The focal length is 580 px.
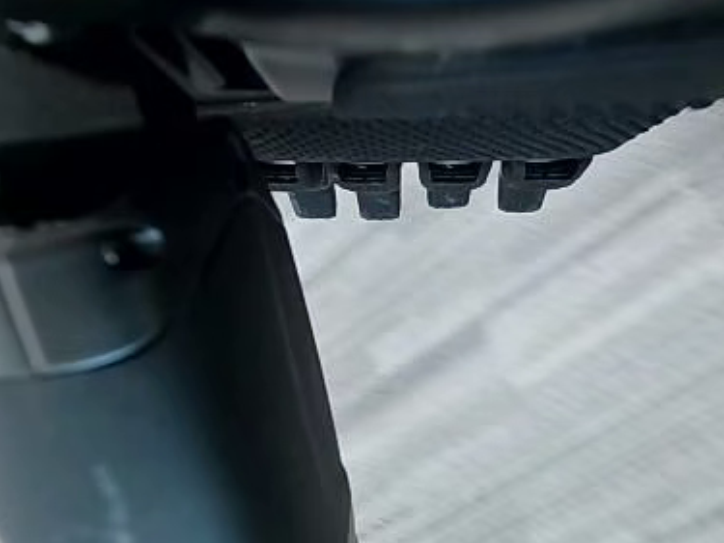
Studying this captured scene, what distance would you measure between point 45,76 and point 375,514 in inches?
25.71

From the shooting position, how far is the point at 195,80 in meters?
0.056

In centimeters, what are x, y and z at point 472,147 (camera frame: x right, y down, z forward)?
(1.4, -1.6, 7.5)

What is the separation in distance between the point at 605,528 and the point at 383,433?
0.259 metres

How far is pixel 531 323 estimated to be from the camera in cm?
60.6

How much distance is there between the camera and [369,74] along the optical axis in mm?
56

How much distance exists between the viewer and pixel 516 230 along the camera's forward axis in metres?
0.642

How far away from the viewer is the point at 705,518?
0.480 m

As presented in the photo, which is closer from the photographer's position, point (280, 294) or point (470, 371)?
point (280, 294)

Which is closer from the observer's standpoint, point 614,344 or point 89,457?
point 89,457

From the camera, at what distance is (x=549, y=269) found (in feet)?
2.011

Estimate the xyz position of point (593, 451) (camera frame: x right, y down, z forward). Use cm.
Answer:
(22.8, 17.6, 54.2)

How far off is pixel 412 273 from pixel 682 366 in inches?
12.32

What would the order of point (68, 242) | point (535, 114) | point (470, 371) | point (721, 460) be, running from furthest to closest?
point (470, 371), point (721, 460), point (535, 114), point (68, 242)

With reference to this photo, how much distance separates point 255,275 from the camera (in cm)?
5.1

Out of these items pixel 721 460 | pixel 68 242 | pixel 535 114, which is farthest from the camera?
pixel 721 460

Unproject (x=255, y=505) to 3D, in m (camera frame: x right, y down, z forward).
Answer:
(-0.009, 0.020, 0.048)

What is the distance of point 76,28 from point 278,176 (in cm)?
4.9

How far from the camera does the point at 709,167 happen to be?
0.558m

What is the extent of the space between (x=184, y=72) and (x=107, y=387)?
29 millimetres

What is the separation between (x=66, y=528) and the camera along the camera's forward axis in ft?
0.146

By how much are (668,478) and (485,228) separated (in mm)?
323

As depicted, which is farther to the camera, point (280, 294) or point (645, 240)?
point (645, 240)
